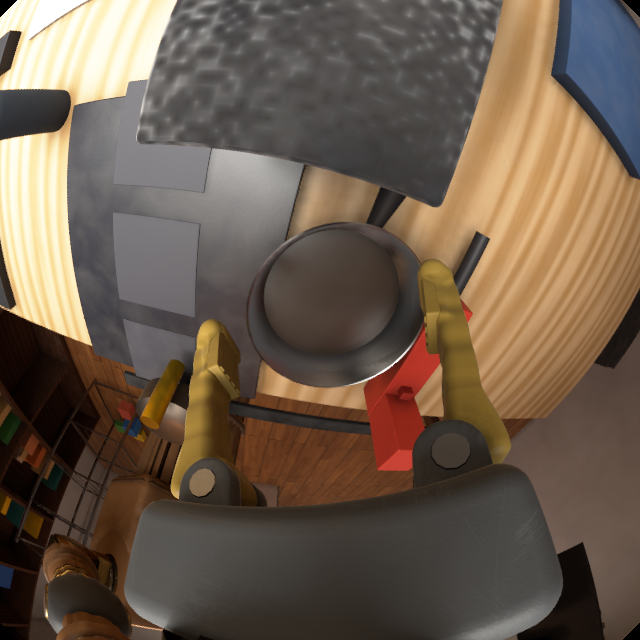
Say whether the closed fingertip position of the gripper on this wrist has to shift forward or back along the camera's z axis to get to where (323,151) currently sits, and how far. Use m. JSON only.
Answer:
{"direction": "back", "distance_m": 0.086}

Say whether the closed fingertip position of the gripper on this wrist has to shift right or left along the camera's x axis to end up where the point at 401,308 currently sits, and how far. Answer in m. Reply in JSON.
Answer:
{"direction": "right", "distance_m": 0.088}

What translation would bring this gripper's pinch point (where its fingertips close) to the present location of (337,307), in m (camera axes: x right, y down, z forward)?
(0.018, -0.009, 0.141)

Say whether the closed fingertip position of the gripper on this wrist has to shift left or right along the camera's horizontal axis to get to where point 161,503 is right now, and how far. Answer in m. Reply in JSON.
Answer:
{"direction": "left", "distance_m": 0.038}

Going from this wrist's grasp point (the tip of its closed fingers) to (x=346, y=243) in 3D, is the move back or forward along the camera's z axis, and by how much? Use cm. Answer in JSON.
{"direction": "forward", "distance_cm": 10.8}

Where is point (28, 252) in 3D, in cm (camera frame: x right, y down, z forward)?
(-45.9, -10.6, 22.4)

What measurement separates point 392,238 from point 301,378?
16.4 cm

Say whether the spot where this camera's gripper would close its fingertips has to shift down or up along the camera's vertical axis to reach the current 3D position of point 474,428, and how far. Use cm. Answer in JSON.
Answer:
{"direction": "down", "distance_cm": 3.0}

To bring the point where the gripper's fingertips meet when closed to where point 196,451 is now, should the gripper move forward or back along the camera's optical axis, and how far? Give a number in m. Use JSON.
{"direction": "back", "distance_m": 0.065}

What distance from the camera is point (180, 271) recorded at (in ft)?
0.812

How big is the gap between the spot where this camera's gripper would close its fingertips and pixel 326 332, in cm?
15.6

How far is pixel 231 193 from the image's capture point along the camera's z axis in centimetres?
20.9

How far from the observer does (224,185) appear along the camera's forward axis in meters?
0.205

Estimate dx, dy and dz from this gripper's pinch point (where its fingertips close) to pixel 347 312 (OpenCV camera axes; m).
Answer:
(0.029, -0.004, 0.146)

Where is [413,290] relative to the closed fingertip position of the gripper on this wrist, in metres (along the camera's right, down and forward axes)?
(0.094, -0.025, 0.119)

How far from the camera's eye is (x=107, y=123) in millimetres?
151

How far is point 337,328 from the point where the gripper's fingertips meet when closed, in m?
0.156

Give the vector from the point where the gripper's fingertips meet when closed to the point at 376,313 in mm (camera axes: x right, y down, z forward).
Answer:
(62, -3, 152)

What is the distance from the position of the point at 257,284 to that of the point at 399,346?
0.528 ft

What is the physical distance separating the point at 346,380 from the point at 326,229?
15.9 cm
